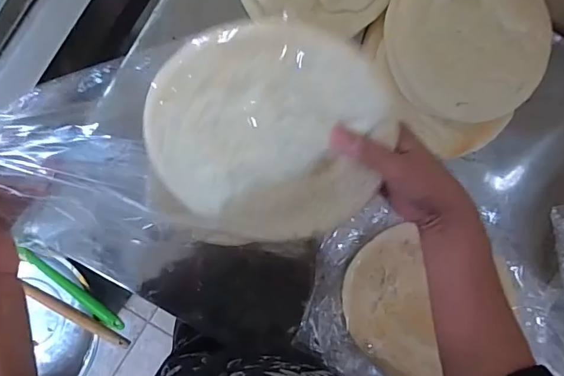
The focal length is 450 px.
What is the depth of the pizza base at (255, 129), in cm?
37.5
